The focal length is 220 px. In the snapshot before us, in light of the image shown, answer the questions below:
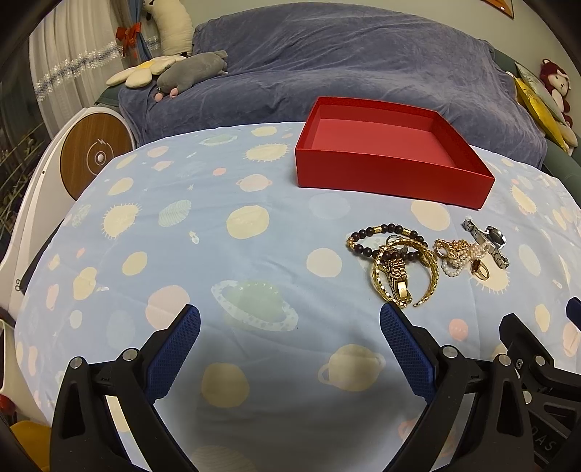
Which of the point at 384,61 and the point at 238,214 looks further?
the point at 384,61

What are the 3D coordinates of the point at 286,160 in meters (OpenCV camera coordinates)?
(-0.008, -0.116, 0.297)

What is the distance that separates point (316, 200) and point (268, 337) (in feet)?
0.487

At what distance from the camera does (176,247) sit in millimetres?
211

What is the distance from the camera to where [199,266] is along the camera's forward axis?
193mm

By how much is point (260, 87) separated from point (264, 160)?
2.190 feet

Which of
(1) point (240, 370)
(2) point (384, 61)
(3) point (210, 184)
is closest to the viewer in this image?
(1) point (240, 370)

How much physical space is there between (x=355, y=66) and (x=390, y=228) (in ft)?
3.537

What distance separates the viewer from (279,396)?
121mm

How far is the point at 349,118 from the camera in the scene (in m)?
0.380

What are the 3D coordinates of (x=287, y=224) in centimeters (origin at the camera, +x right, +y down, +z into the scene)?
(-0.5, -2.0, 21.9)

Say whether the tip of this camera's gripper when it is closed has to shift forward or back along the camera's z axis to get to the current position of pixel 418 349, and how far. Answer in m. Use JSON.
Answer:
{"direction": "back", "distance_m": 0.061}

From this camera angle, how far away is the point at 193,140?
0.391m

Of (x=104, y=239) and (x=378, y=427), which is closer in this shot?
(x=378, y=427)

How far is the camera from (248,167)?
0.292m

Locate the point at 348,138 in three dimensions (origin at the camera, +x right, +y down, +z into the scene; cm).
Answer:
(9.3, -17.3, 33.1)

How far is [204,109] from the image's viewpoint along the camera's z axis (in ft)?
2.586

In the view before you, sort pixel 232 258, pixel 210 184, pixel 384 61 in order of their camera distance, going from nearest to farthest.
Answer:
1. pixel 232 258
2. pixel 210 184
3. pixel 384 61

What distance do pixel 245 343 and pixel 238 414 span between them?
0.053 metres

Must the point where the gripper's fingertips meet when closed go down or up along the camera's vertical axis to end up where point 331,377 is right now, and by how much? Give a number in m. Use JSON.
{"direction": "down", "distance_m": 0.052}

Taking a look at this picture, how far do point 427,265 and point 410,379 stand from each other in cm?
13.1

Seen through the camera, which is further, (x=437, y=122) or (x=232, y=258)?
(x=437, y=122)

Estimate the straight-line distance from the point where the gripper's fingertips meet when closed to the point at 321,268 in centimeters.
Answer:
6.0

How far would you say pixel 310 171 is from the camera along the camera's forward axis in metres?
0.236

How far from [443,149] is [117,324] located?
1.697ft

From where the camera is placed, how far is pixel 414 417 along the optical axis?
9.8 centimetres

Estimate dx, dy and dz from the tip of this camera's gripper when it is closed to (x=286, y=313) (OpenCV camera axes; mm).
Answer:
(-4, 16, 30)
